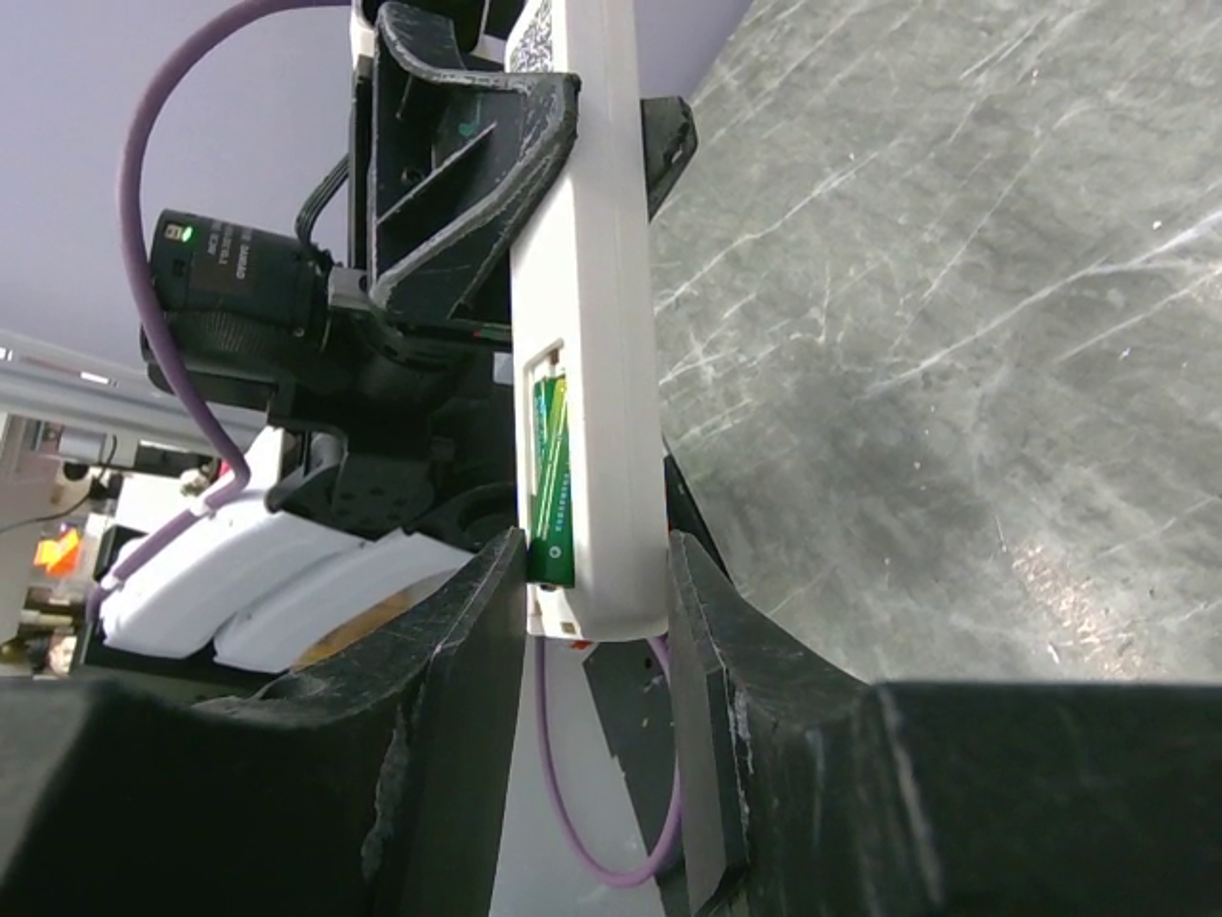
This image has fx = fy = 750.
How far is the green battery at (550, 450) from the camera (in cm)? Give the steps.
Real span: about 4.2 cm
Endpoints: (550, 377), (550, 585)
Apparent span = 585 - 377 = 208 px
Distance from the camera = focal length * real span / apparent span = 750 * 4.2 / 208 = 15.1 cm
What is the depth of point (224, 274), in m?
0.248
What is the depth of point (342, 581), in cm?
41.1
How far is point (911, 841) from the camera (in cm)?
3.0
